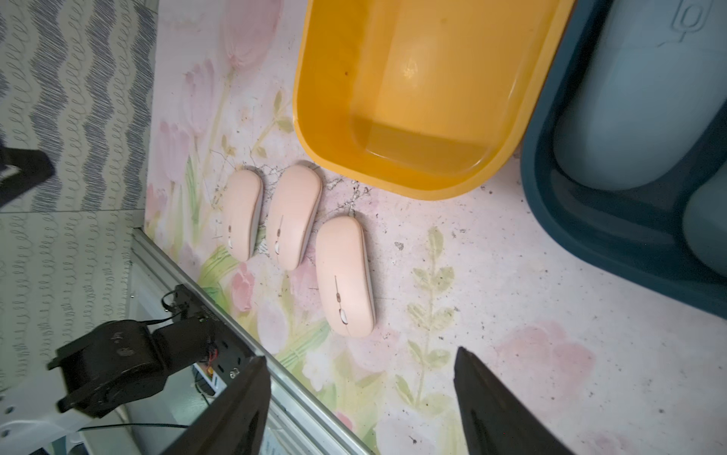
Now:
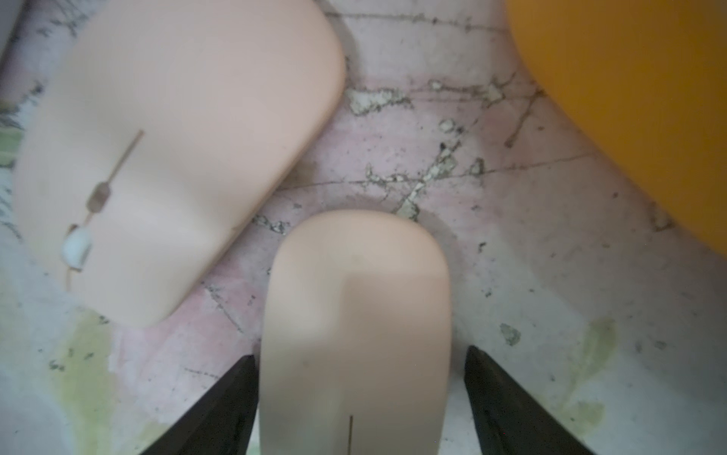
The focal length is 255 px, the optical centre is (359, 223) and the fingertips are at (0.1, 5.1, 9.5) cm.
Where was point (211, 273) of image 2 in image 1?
[306, 252]
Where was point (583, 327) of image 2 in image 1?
[426, 233]
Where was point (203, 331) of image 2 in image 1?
[309, 272]
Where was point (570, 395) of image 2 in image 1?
[434, 266]
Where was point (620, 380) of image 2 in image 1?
[453, 253]
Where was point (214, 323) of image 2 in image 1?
[312, 269]
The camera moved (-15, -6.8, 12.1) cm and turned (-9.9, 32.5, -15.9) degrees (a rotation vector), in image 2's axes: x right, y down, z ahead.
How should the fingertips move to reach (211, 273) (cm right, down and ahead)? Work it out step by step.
In image 1: (306, 252)
Lens distortion: small
Corrected for the turn = (306, 252) rotated by (9.9, -32.5, 15.9) degrees = (111, 162)
Shift in y = 162 - 273 = -111 px
Pixels from centre = 162 - 223 = -61 px
Depth = (focal length * move down - pixels from centre * move ahead) / shift = (255 * (-6.8) - (-61) * 12.1) / (-111) = (-1734 - (-738.1)) / (-111) = -995.9 / (-111) = 9.0 cm
Right of the camera = (x - centre x) * depth / focal length = (211 - 359) * 9.0 / 255 = -5.2 cm
Down from the camera = (y - centre y) * depth / focal length = (273 - 223) * 9.0 / 255 = 1.8 cm
Offset = (right, down, depth) - fingertips = (-5.2, 1.8, 9.0) - (0.1, 5.1, 9.5) = (-5.3, -3.3, -0.5) cm
Would closing now pinch that exact spot? no
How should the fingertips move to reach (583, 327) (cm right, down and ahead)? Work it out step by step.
In image 1: (426, 233)
Lens distortion: small
Corrected for the turn = (426, 233) rotated by (9.9, -32.5, 15.9) degrees = (280, 185)
Shift in x = 280 - 583 = -303 px
Pixels from centre = 280 - 359 = -79 px
Depth = (focal length * move right - pixels from centre * move ahead) / shift = (255 * (-15) - (-79) * 12.1) / (-303) = (-3825 - (-955.9)) / (-303) = -2869.1 / (-303) = 9.5 cm
Right of the camera ~ 8.4 cm
Down from the camera ~ 3.6 cm
Offset = (right, down, depth) - fingertips = (8.4, 3.6, 9.5) - (0.1, 5.1, 9.5) = (8.3, -1.5, 0.0) cm
Would closing now pinch that exact spot? no
